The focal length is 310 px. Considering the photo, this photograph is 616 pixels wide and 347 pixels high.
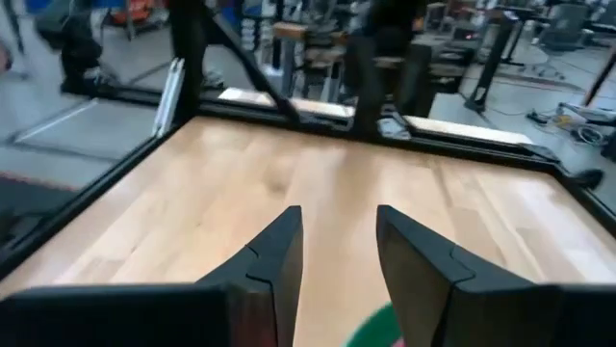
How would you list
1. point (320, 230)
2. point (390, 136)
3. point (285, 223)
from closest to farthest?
point (285, 223) < point (320, 230) < point (390, 136)

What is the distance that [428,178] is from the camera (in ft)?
1.74

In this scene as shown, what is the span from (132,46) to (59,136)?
216.9 centimetres

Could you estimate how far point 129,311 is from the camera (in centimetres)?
3.6

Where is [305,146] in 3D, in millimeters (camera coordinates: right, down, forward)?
(-3, -51, 578)

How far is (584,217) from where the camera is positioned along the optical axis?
0.48 meters

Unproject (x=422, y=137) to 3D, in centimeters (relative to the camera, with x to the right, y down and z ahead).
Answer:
(23.5, -7.6, 63.8)

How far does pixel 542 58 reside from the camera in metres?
4.43

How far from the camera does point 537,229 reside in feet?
1.45

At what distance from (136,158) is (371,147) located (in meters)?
0.41

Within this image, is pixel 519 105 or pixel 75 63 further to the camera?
pixel 519 105

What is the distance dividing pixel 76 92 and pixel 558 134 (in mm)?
3890

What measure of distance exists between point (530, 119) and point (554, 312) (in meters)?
4.14

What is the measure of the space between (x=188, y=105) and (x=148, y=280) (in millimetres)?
403

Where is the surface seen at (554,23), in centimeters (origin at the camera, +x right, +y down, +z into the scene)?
(341.1, -207.2, 425.9)

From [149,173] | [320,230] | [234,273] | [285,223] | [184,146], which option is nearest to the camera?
[234,273]

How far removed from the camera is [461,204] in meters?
0.47

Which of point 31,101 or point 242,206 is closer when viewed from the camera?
point 242,206

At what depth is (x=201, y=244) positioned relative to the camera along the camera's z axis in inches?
13.97

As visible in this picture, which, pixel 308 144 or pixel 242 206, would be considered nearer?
pixel 242 206

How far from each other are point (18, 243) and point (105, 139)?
217.1 centimetres

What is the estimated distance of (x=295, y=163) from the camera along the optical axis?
525 mm

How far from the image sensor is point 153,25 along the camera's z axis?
4642mm
